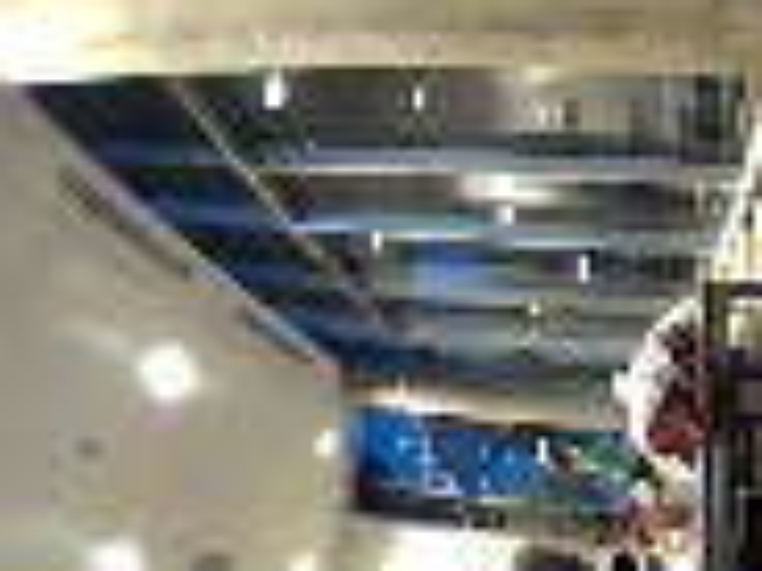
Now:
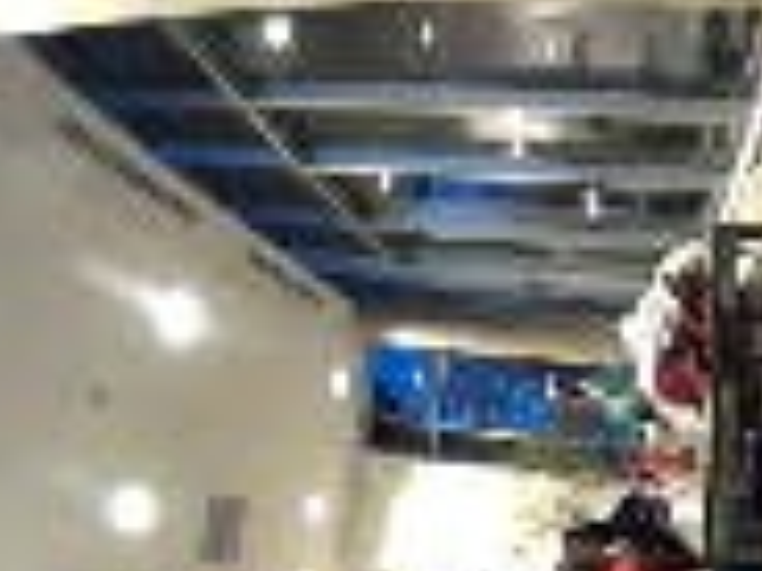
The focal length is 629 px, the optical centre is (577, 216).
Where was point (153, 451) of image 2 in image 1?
[141, 506]
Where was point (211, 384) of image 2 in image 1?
[200, 442]
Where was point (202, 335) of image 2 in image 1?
[193, 392]
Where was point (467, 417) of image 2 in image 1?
[457, 484]
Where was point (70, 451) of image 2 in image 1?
[59, 502]
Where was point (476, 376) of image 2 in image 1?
[467, 442]
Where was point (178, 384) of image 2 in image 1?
[167, 441]
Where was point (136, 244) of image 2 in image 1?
[131, 299]
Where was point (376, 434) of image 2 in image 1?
[364, 499]
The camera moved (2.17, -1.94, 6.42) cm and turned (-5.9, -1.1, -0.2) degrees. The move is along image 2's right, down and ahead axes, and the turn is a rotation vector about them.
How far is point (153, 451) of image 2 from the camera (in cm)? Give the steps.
Same point in image 1: (141, 506)
Lens distortion: too large to triangulate
Estimated depth: about 377.0 cm
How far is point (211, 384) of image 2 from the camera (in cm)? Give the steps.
Same point in image 1: (200, 442)
Lens distortion: too large to triangulate
Estimated depth: about 444.3 cm
